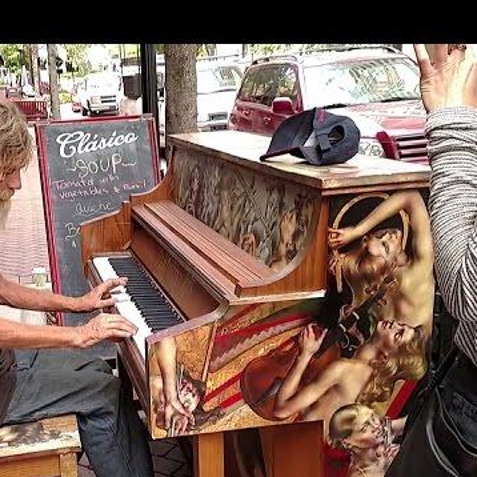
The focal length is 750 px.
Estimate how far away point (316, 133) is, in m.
2.463
